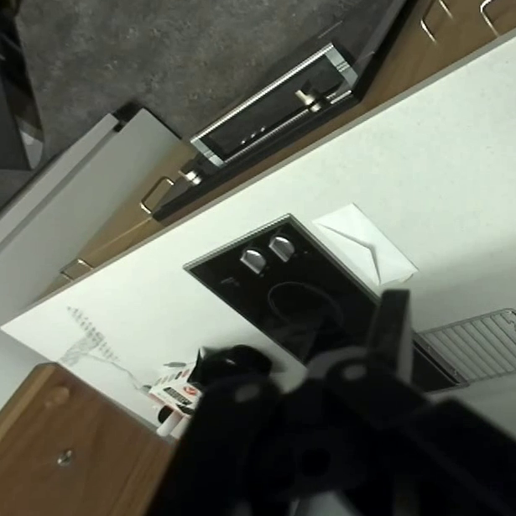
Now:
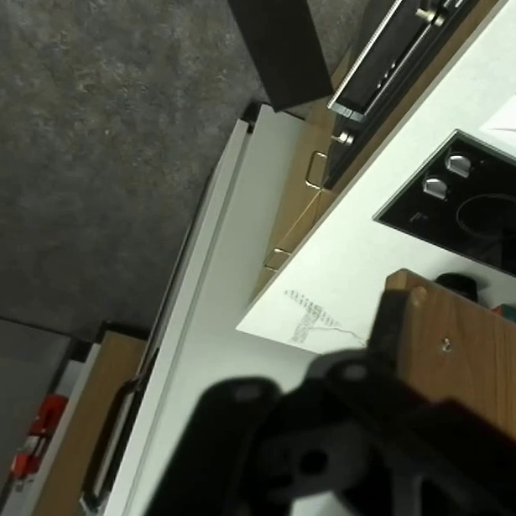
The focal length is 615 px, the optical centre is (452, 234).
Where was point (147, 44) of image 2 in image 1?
[42, 5]
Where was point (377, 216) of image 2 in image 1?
[189, 267]
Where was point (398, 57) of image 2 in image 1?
[272, 124]
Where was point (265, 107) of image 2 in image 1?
[143, 111]
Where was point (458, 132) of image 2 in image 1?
[290, 217]
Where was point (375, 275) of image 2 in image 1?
[172, 323]
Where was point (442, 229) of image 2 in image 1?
[251, 301]
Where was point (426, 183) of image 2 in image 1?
[246, 253]
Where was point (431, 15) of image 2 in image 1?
[309, 100]
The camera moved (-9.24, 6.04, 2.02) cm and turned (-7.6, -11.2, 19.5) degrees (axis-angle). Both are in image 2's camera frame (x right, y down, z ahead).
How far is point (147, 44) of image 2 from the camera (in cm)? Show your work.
Same point in image 1: (42, 5)
Lens distortion: small
With the camera's turn undone = (42, 5) rotated by (7.6, 11.2, -19.5) degrees = (123, 64)
Disparity in x = 123 - 147 = -24 px
Pixels from centre = 123 - 452 = -329 px
Depth = (focal length * move right - pixels from centre * move ahead) / disparity = (615 * (-9.24) - (-329) * 2.02) / (-24) = (-5682.6 - (-664.58)) / (-24) = -5018.02 / (-24) = 209.1 cm
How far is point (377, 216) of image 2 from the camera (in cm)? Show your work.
Same point in image 1: (189, 267)
Lens distortion: small
With the camera's turn undone = (189, 267) rotated by (7.6, 11.2, -19.5) degrees = (332, 248)
Disparity in x = 332 - 377 = -45 px
Pixels from centre = 332 - 452 = -120 px
Depth = (focal length * move right - pixels from centre * move ahead) / disparity = (615 * (-9.24) - (-120) * 2.02) / (-45) = (-5682.6 - (-242.4)) / (-45) = -5440.2 / (-45) = 120.9 cm
